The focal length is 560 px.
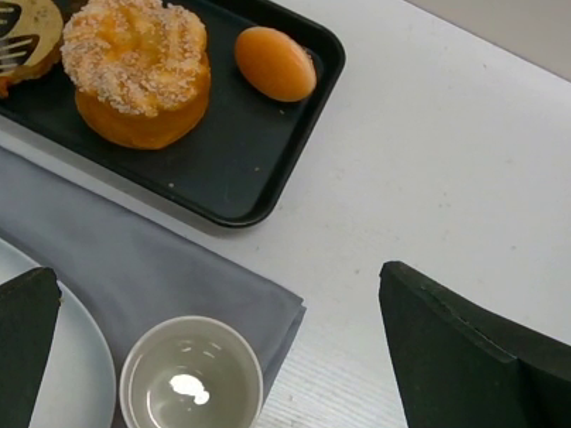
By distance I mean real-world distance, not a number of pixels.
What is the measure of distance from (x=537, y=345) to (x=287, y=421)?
0.35 m

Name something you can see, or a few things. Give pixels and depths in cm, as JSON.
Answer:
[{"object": "cup", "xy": [192, 391], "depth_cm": 35.2}, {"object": "tray", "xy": [235, 151], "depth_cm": 49.7}, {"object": "orange cake", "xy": [136, 60], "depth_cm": 43.3}]

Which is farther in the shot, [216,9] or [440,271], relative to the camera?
[216,9]

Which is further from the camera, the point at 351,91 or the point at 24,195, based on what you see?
the point at 351,91

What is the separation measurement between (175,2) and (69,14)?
111mm

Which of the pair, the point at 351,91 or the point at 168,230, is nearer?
the point at 168,230

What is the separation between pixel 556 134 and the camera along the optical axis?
0.59 metres

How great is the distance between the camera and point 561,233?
1.782 feet

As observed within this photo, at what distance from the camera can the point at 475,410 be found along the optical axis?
0.09m

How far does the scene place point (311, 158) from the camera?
1.681 feet

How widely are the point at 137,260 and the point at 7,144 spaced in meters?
0.15

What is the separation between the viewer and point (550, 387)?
0.07 metres

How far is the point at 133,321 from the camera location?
410mm

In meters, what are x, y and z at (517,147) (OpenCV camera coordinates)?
(0.229, -0.066, 0.572)

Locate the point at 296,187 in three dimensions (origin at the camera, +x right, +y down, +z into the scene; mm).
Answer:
(8, -24, 497)

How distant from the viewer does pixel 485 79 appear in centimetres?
60.0

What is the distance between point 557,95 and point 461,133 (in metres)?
0.14

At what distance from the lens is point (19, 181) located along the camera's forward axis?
427 mm
